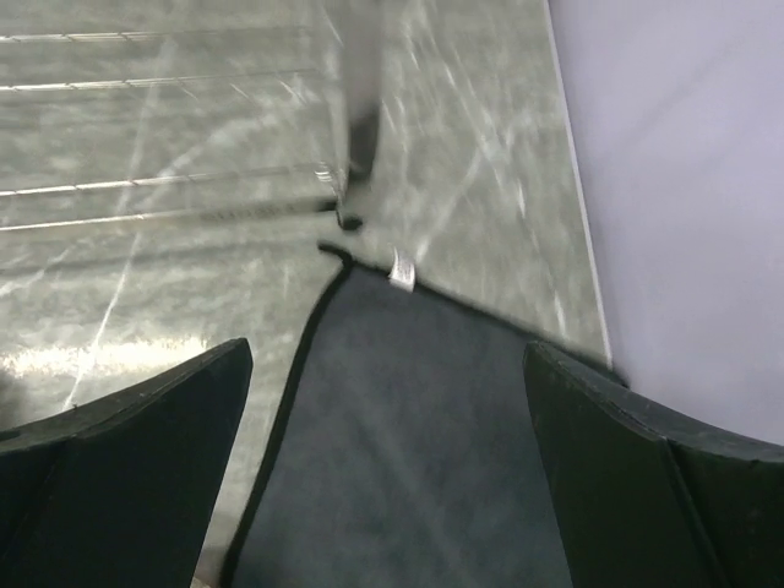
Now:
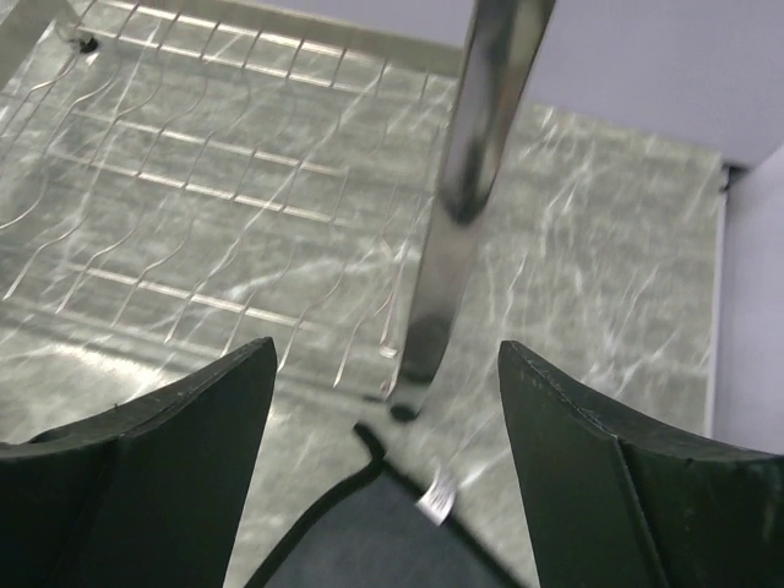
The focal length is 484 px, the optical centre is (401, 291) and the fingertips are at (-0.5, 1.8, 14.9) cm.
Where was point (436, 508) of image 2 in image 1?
[405, 279]
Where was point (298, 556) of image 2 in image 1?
[316, 352]
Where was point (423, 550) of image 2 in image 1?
[405, 313]
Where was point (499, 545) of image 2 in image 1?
[457, 289]
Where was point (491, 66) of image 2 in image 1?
out of view
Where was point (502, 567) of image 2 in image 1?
[465, 304]
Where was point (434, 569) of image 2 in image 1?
[417, 322]
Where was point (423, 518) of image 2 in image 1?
[397, 290]
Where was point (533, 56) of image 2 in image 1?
out of view
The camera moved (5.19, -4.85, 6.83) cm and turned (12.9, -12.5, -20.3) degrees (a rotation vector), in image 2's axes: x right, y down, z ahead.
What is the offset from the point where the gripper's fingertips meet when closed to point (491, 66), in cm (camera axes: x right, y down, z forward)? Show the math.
In image 1: out of view, so can't triangulate
Estimated depth ~ 13.2 cm
Right of the camera = (x - centre x) * depth / focal length = (491 - 401) * 13.2 / 484 = 2.5 cm
Down from the camera = (y - centre y) * depth / focal length = (66 - 291) * 13.2 / 484 = -6.1 cm
Offset = (right, down, depth) - fingertips = (2.5, -6.1, 13.2) - (-0.5, 1.8, 14.9) = (3.0, -7.9, -1.7) cm
If I closed now, would that point be between the fingertips? no
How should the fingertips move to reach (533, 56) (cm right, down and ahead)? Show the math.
In image 1: out of view, so can't triangulate
Estimated depth ~ 13.2 cm
Right of the camera = (x - centre x) * depth / focal length = (533 - 401) * 13.2 / 484 = 3.6 cm
Down from the camera = (y - centre y) * depth / focal length = (56 - 291) * 13.2 / 484 = -6.4 cm
Offset = (right, down, depth) - fingertips = (3.6, -6.4, 13.2) - (-0.5, 1.8, 14.9) = (4.1, -8.2, -1.7) cm
If I closed now, would that point be between the fingertips? no
